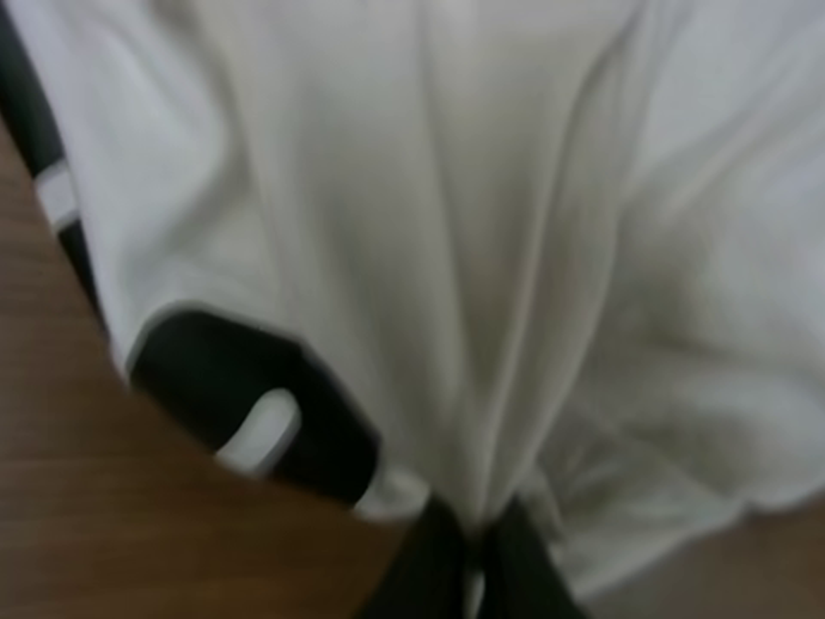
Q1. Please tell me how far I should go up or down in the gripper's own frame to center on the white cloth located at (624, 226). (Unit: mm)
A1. up by 25 millimetres

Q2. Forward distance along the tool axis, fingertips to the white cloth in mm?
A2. 78 millimetres

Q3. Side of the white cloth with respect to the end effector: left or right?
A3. right

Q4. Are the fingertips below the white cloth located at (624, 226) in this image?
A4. yes

